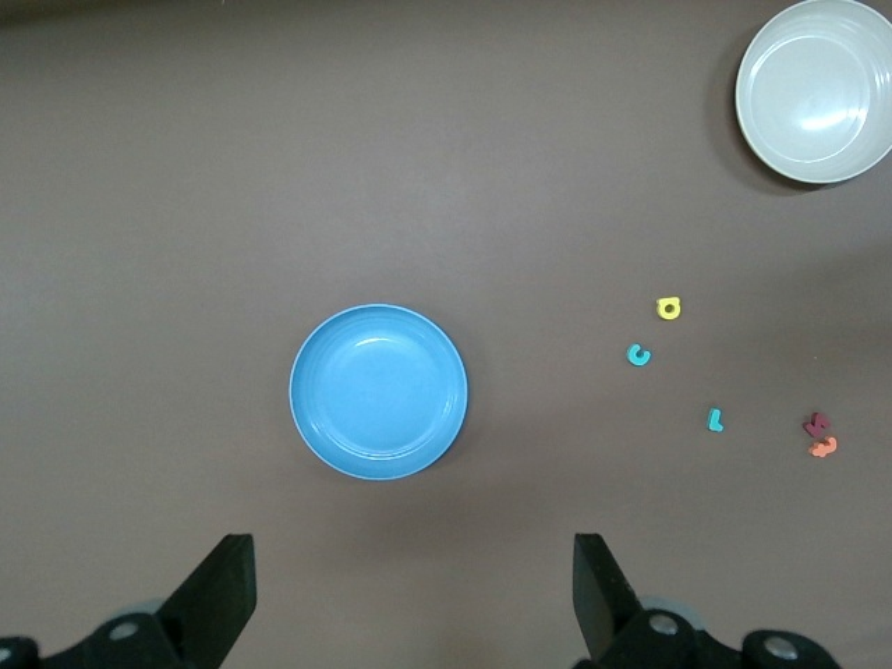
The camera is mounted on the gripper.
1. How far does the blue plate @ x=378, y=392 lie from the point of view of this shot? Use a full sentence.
The blue plate @ x=378, y=392 is at a depth of 619 millimetres.
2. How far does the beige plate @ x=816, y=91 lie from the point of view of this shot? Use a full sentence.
The beige plate @ x=816, y=91 is at a depth of 602 millimetres.
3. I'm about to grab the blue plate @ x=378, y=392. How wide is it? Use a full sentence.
The width across the blue plate @ x=378, y=392 works out to 198 millimetres.
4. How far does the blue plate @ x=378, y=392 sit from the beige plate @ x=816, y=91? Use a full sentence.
The Euclidean distance from the beige plate @ x=816, y=91 to the blue plate @ x=378, y=392 measures 599 millimetres.
